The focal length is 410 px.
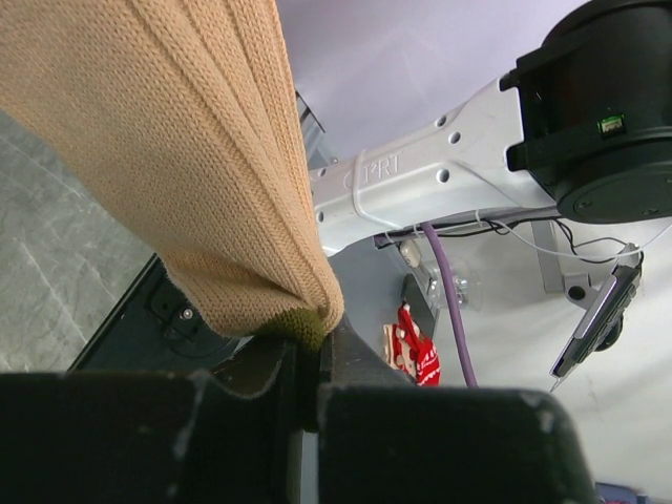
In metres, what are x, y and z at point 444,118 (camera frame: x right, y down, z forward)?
(0.065, -0.081, 0.242)

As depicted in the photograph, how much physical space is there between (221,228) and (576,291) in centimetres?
67.8

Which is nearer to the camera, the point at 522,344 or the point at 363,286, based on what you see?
the point at 363,286

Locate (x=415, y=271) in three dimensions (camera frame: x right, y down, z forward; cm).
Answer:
(16.5, 3.4, 83.9)

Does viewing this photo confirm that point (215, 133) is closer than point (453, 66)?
Yes

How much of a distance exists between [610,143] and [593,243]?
544mm

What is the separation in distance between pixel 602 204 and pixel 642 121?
1.63 inches

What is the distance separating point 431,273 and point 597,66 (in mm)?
738

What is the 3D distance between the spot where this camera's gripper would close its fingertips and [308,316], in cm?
3.9

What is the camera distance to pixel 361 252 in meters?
0.692

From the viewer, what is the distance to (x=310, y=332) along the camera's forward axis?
4.12 inches

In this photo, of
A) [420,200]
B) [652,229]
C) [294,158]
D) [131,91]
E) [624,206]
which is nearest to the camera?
[131,91]

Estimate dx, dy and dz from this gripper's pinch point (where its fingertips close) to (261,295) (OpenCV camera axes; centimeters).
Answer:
(-1.4, -0.7, -3.8)

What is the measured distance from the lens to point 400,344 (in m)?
0.725

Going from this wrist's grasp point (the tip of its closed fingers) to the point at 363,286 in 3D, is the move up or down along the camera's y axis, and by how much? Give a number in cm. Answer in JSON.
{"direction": "down", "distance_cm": 3.4}

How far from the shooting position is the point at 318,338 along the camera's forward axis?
10.2cm

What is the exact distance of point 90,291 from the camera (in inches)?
13.61

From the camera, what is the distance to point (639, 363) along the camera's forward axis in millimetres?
1011

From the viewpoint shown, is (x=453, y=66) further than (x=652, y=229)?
No

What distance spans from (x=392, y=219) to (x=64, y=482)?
258 mm

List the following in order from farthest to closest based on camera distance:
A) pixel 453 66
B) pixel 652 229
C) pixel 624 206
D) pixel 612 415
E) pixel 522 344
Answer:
1. pixel 612 415
2. pixel 522 344
3. pixel 652 229
4. pixel 453 66
5. pixel 624 206

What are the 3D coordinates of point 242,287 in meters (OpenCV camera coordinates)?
(-0.025, 0.009, 0.113)

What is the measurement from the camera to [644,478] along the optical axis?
1413 millimetres

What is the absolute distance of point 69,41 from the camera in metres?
0.091

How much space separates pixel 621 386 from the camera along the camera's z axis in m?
1.101

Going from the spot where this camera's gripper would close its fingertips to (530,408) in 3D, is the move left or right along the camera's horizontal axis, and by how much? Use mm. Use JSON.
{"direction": "right", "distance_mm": 22}

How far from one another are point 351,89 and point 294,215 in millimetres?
523
